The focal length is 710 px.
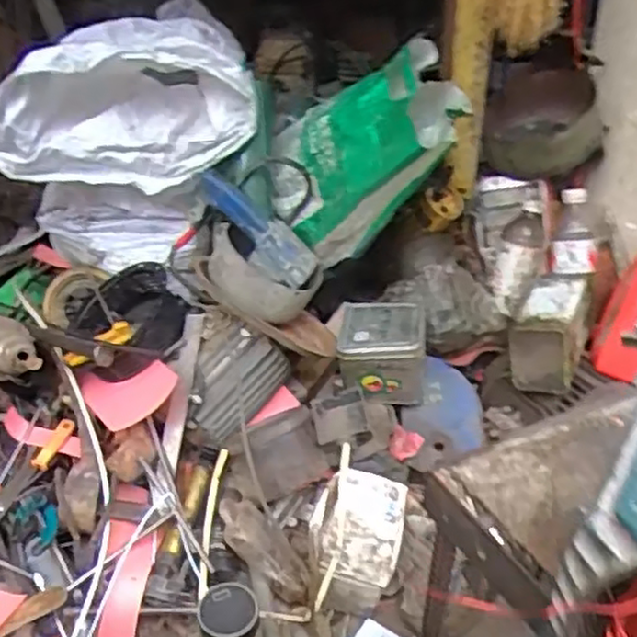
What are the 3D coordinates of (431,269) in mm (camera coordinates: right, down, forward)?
(173, -74, 1127)

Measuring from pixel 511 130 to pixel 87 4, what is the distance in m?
1.279

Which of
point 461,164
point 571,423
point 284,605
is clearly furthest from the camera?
point 461,164

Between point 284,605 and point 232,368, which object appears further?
point 232,368

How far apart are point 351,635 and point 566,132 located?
77.2 centimetres

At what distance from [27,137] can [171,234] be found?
0.871ft

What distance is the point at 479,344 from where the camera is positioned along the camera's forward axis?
112.7 centimetres

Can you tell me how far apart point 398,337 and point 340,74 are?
1.366 m

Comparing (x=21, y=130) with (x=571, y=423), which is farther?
(x=21, y=130)

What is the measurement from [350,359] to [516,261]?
0.315 meters

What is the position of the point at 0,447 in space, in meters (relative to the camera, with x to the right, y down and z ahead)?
(-0.507, 0.204, 1.080)

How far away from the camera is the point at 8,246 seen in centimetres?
153.9

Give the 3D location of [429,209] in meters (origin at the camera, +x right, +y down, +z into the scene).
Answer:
(0.172, -0.170, 1.147)

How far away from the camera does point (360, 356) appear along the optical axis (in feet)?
3.348

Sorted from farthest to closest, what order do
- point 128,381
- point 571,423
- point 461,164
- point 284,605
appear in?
point 461,164 > point 128,381 > point 284,605 > point 571,423

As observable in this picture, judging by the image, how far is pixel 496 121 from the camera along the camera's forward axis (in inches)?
47.93

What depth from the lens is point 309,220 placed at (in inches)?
44.03

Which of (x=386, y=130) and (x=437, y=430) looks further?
(x=437, y=430)

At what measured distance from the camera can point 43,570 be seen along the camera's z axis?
0.910m

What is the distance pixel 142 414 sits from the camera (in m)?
0.981

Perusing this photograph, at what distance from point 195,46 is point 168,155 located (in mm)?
161

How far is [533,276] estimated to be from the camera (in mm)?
1151

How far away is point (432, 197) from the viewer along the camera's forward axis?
1.154 meters
